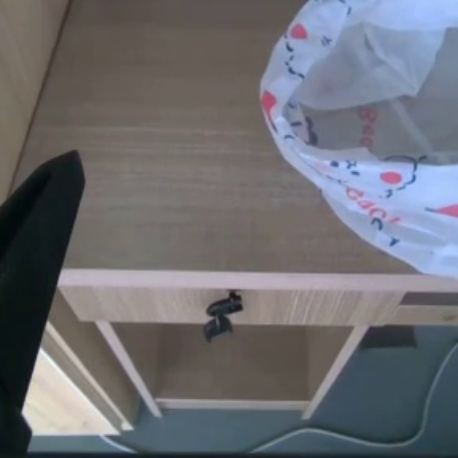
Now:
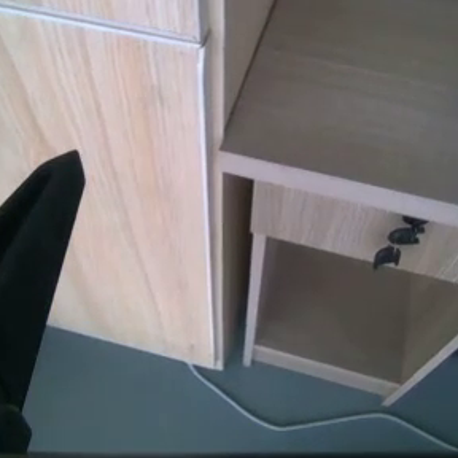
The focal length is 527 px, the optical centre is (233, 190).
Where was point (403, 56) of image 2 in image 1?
[194, 103]
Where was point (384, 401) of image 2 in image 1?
[303, 415]
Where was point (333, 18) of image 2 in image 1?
[116, 72]
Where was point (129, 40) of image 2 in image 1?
out of view
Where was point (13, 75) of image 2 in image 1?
out of view
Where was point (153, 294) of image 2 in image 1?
hidden
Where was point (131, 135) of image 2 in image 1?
out of view
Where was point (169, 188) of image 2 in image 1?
out of view
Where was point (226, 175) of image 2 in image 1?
hidden
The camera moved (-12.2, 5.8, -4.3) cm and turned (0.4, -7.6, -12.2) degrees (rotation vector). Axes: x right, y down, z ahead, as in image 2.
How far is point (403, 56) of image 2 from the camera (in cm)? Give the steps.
Same point in image 1: (194, 103)
Lens distortion: small
With the camera's turn undone = (194, 103) rotated by (-0.4, 7.6, 12.2) degrees = (282, 108)
Disparity in x = 282 − 403 = -121 px
Pixels from centre = 282 − 233 = 49 px
Depth = (focal length × move right − pixels from centre × move ahead) ÷ disparity = (527 × (-12.2) − 49 × (-4.3)) ÷ (-121) = (-6429.4 − (-210.7)) ÷ (-121) = -6218.7 ÷ (-121) = 51.4 cm
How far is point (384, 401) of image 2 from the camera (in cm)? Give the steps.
Same point in image 1: (303, 415)
Lens distortion: small
With the camera's turn undone = (303, 415) rotated by (-0.4, 7.6, 12.2) degrees = (324, 442)
Disparity in x = 324 − 384 = -60 px
Pixels from centre = 324 − 233 = 91 px
Depth = (focal length × move right − pixels from centre × move ahead) ÷ disparity = (527 × (-12.2) − 91 × (-4.3)) ÷ (-60) = (-6429.4 − (-391.3)) ÷ (-60) = -6038.1 ÷ (-60) = 100.6 cm
